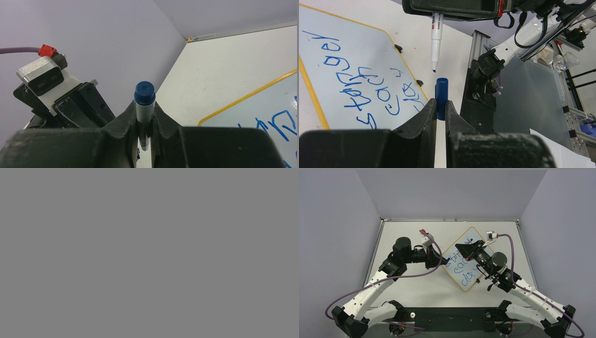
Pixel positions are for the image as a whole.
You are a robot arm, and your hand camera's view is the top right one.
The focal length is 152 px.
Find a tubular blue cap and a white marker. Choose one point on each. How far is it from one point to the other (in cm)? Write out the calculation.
Tubular blue cap: pixel (442, 91), depth ≈ 13.7 cm
White marker: pixel (436, 38), depth ≈ 13.7 cm
Gap across the image ≈ 4.8 cm
Depth gap = 13.7 − 13.7 = 0.0 cm
Straight-line distance = √(gap across the image² + depth gap²) = √(4.8² + 0.0²) = 4.8 cm
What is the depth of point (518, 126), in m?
0.57
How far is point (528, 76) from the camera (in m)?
0.75
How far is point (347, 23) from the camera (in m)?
0.41
